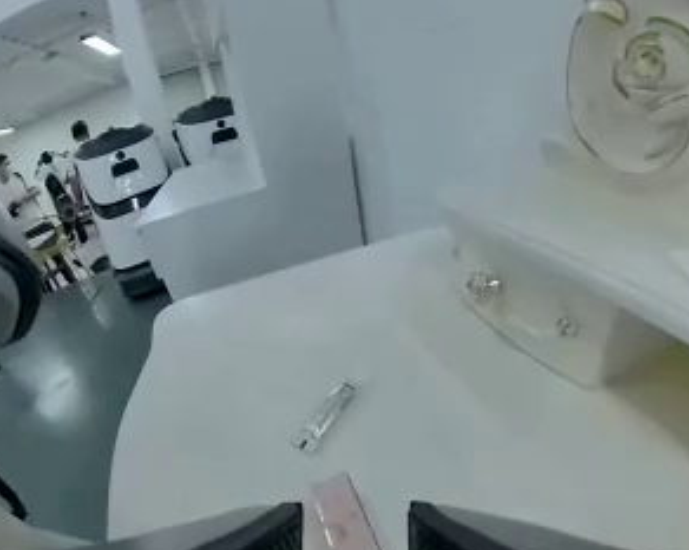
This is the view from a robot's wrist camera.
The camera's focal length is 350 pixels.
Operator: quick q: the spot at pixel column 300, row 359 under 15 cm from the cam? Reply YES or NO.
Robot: NO
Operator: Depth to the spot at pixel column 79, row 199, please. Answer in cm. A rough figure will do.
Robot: about 279 cm
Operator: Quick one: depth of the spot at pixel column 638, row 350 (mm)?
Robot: about 181 mm
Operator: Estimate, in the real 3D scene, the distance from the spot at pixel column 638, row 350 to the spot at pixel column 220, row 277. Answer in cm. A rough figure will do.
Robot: about 97 cm
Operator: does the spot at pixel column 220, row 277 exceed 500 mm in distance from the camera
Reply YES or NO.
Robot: YES
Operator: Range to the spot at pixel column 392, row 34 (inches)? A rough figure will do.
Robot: about 23 in
